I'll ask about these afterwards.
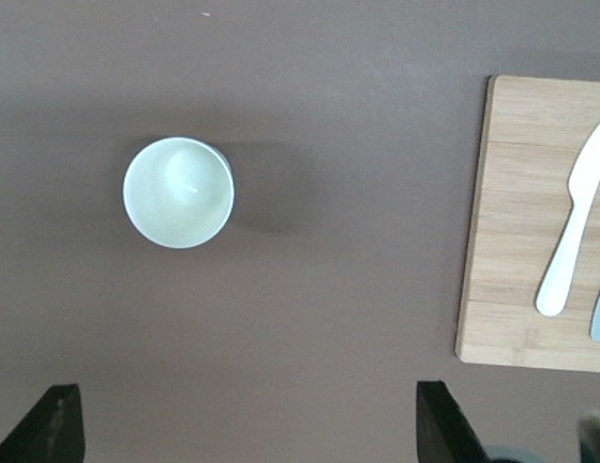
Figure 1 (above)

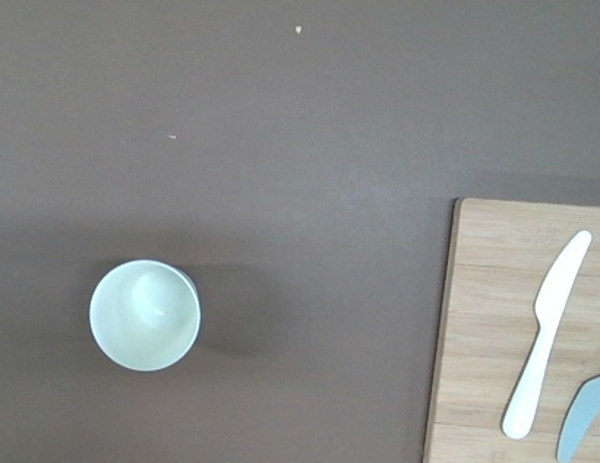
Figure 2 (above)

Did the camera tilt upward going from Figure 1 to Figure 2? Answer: Yes.
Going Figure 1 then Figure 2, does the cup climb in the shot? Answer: No.
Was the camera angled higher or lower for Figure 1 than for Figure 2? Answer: Lower.
